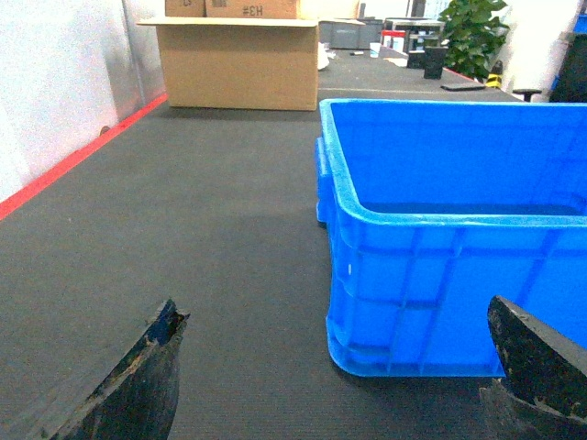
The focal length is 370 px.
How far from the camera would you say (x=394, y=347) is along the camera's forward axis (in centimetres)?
30.6

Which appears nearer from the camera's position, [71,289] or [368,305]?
[368,305]

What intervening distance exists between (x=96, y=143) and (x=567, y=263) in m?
0.930

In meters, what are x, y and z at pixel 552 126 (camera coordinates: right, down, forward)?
(0.353, -0.145, 0.520)

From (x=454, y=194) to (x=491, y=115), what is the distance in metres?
0.126

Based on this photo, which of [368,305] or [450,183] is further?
[450,183]

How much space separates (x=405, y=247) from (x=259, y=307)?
20.5 cm

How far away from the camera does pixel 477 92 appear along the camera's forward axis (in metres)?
1.460

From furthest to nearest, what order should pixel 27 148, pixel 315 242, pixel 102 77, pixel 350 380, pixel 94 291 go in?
pixel 102 77, pixel 27 148, pixel 315 242, pixel 94 291, pixel 350 380

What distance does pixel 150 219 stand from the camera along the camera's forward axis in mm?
562

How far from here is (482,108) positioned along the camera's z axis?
0.501 metres

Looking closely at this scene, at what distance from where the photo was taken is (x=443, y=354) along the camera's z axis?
0.315 metres

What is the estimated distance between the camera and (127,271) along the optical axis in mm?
453

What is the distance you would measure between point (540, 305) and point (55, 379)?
1.301 feet

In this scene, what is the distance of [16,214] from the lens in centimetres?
57.2

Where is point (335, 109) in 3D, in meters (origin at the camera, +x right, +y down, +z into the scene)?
(0.045, -0.161, 0.502)

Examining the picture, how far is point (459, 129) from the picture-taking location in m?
0.523

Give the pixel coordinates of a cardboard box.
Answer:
[240,61]

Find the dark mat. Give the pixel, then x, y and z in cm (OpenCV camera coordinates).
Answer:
(203, 230), at (-14.2, 0.3, 53.5)
